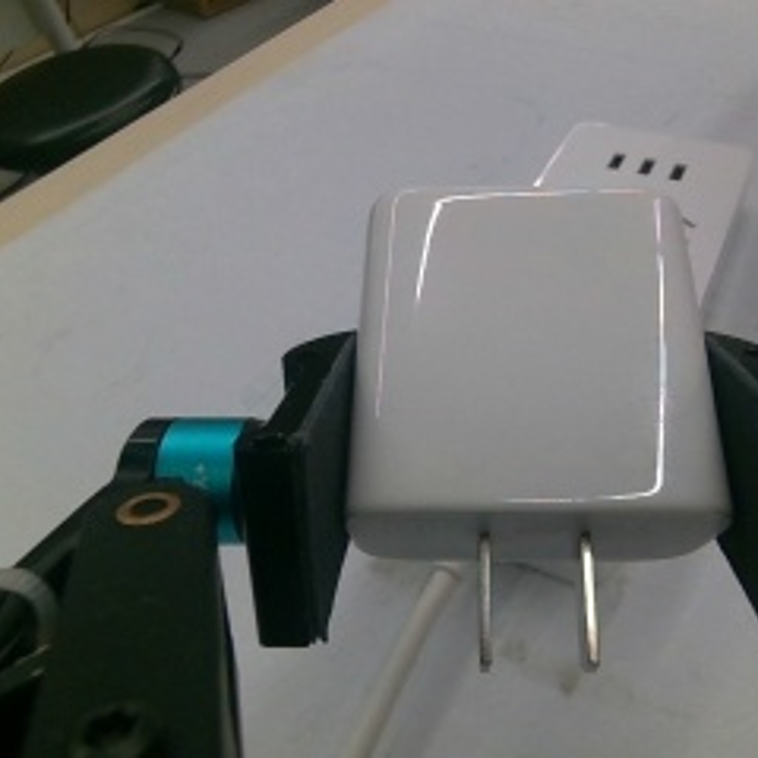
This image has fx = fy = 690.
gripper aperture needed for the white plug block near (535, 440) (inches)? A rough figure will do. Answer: 2 inches
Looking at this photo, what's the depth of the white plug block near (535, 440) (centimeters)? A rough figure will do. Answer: 9 centimeters
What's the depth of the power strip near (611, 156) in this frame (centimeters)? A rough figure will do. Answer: 32 centimeters
